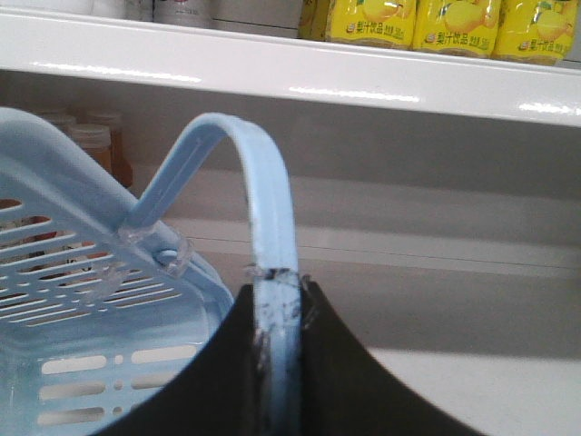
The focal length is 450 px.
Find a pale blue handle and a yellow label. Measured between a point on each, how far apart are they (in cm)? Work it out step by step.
Pale blue handle: at (277, 297), depth ≈ 9.1 cm
Yellow label: at (382, 23), depth ≈ 31.7 cm
Gap in the image plane ≈ 16.1 cm
Depth gap = 31.7 - 9.1 = 22.6 cm
Straight-line distance = √(gap in the image plane² + depth gap²) = √(16.1² + 22.6²) = 27.7 cm
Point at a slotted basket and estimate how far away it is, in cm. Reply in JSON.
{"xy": [110, 299], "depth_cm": 29.0}
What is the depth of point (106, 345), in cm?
32.3
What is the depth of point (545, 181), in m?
0.65
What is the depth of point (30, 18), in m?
0.24
